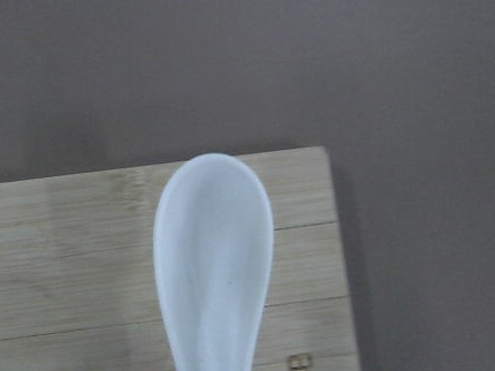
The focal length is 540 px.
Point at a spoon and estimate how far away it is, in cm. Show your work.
Pixel: (214, 228)
Edges: (159, 297), (265, 297)
Size in pixels = 265 - 159 = 106 px
Actual size ≈ 3.4 cm
Distance = focal length × actual size / size in pixels = 540 × 3.4 / 106 = 17.3 cm
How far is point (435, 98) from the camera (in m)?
0.257
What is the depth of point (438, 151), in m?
0.252
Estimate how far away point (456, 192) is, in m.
0.248
